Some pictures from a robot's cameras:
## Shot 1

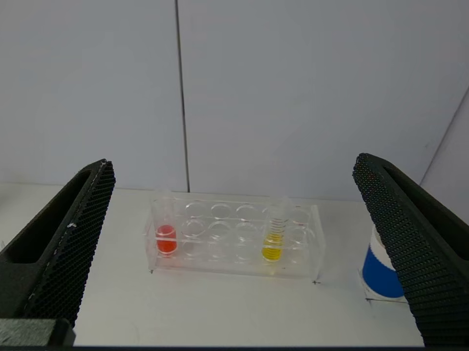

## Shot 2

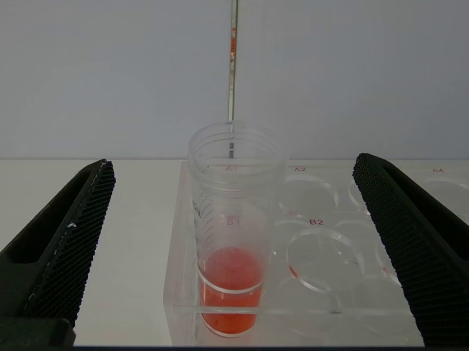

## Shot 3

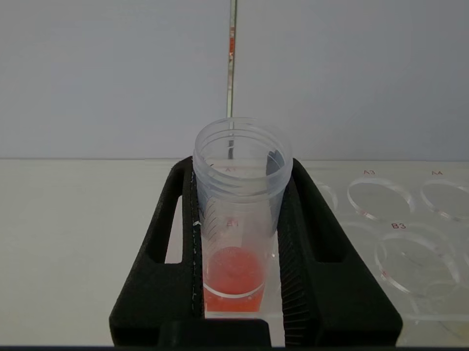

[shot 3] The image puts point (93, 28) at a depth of 21.0 cm.
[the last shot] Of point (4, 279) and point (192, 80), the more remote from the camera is point (192, 80).
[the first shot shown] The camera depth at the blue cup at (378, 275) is 40.6 cm.
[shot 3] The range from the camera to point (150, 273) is 7.8 cm.
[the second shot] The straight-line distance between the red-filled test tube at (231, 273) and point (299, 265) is 7.0 cm.
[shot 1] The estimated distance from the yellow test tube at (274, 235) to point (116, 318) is 22.6 cm.
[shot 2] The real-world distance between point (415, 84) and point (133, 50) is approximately 21.3 cm.
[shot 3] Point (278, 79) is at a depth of 24.3 cm.
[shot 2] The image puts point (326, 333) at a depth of 16.4 cm.
